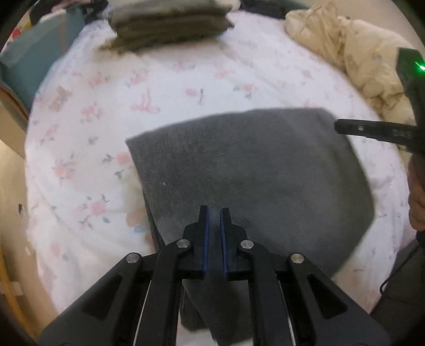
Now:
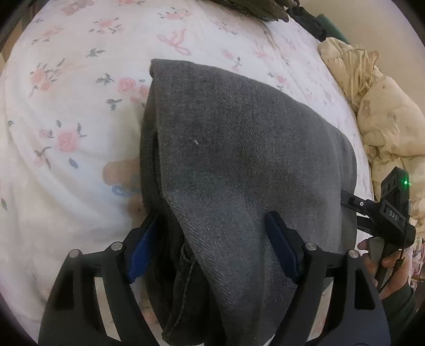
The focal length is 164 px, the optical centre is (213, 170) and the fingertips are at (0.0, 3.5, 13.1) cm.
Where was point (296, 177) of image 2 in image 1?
[256, 178]
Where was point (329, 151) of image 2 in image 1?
[293, 138]
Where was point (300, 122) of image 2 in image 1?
[247, 131]
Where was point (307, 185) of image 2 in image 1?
[270, 180]
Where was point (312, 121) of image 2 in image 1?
[263, 122]
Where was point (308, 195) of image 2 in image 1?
[275, 188]
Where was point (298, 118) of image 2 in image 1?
[244, 128]
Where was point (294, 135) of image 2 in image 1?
[242, 145]
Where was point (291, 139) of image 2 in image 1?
[239, 149]
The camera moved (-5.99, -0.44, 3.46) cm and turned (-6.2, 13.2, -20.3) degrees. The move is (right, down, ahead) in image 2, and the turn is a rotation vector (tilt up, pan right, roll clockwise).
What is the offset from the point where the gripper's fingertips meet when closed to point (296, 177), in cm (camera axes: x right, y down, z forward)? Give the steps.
In image 1: (256, 178)
Lens distortion: too large to triangulate
Depth ≈ 11.2 cm
Right of the camera ≈ 6.2 cm
Down from the camera ≈ 0.5 cm
From the fingertips = (right, down, depth) − fingertips = (6.2, 0.5, 11.2) − (0.0, 3.5, 13.1) = (6.2, -3.0, -1.9) cm
Would closing now pinch that exact spot? no
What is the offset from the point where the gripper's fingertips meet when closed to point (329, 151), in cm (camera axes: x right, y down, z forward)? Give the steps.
In image 1: (293, 138)
Lens distortion: too large to triangulate
Depth ≈ 14.2 cm
Right of the camera ≈ 12.5 cm
Down from the camera ≈ -2.0 cm
From the fingertips = (right, down, depth) − fingertips = (12.5, -2.0, 14.2) − (0.0, 3.5, 13.1) = (12.5, -5.5, 1.1) cm
Would closing now pinch that exact spot? no
